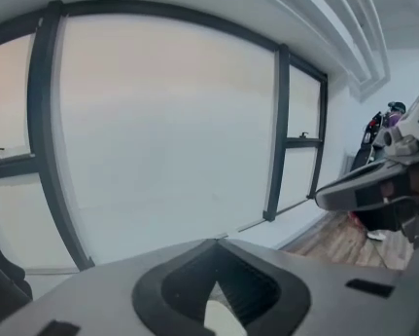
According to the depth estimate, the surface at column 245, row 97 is 42.2 inches from the camera.
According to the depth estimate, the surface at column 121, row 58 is 25.6 inches from the camera.
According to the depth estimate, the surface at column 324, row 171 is 68.1 inches from the camera.
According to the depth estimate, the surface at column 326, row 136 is 64.5 inches from the camera.
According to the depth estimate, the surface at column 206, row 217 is 46.0 inches from the camera.
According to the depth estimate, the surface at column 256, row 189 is 53.7 inches from the camera.
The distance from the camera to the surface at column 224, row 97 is 39.1 inches.
